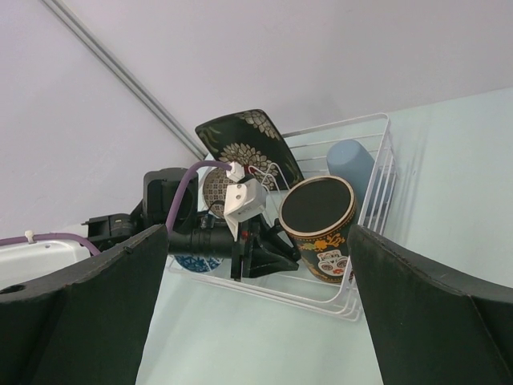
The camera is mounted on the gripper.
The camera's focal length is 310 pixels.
lateral offset of the dark mug from the gripper fingers? Roughly is fine. Write numbers in words.
right seven centimetres
what's the forward distance to the dark mug from the fingertips along the gripper's pointing direction
Roughly is fine. Write numbers in words.
fifteen centimetres
